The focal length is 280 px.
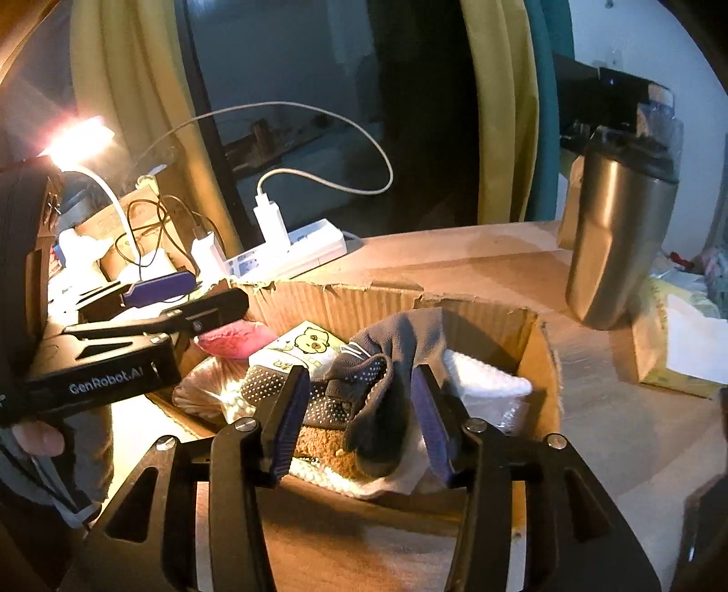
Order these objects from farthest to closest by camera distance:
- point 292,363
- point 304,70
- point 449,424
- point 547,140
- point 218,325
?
point 547,140, point 304,70, point 292,363, point 218,325, point 449,424

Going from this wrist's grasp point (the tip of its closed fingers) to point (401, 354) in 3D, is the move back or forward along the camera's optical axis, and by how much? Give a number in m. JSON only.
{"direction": "forward", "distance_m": 0.029}

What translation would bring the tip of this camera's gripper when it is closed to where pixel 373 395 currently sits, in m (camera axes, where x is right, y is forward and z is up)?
(0.006, 0.012, -0.014)

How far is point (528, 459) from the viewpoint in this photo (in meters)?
0.060

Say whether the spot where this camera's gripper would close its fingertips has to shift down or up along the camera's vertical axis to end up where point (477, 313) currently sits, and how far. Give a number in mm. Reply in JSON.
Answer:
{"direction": "up", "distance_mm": 27}

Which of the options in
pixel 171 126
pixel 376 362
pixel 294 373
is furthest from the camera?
pixel 171 126

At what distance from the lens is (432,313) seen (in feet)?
0.547

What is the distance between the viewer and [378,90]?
597 millimetres

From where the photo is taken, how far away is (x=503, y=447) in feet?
0.214

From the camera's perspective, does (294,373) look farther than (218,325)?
No

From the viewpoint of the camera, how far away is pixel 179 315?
0.113 meters

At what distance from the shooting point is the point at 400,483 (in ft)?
0.385

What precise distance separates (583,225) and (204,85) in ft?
2.327

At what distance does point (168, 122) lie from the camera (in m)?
0.301

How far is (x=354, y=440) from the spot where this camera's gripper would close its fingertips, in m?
0.033

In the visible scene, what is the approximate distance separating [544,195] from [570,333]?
733 mm

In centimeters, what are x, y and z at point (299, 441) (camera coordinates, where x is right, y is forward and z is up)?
(-3.7, 15.1, -8.7)

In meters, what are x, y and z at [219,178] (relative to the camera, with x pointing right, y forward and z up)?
(-0.247, 0.417, 0.210)

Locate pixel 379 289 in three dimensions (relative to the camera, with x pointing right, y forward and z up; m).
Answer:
(0.013, 0.180, 0.006)

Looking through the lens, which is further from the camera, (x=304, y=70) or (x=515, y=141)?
(x=515, y=141)

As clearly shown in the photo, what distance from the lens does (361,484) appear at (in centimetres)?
12.6

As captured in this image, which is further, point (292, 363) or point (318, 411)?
point (292, 363)

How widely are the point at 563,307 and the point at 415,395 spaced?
0.208 metres

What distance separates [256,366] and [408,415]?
0.335 feet

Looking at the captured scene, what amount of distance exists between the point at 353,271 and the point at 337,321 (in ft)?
0.407

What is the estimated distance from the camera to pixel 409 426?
0.438 feet

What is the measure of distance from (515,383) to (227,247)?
496 millimetres
